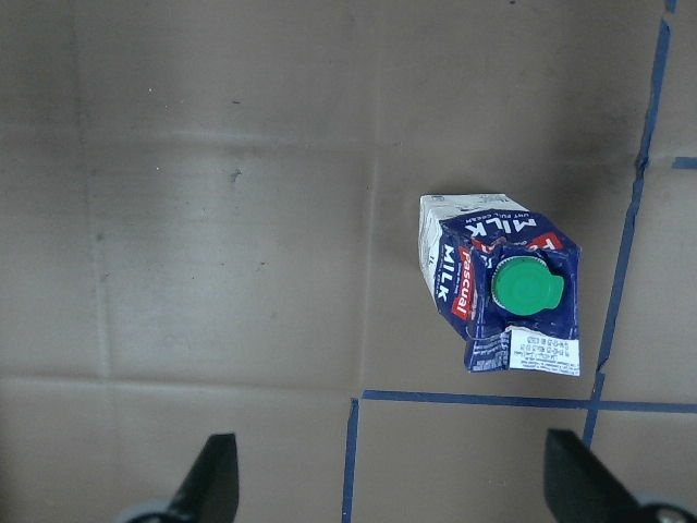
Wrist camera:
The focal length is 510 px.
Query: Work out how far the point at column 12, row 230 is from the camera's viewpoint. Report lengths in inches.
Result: 18.1 inches
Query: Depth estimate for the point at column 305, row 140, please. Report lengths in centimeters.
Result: 43.7 centimeters
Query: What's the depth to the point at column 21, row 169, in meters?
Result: 0.446 meters
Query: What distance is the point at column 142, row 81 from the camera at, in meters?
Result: 0.426 meters
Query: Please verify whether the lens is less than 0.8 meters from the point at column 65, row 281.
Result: yes
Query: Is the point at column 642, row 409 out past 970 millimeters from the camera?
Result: no
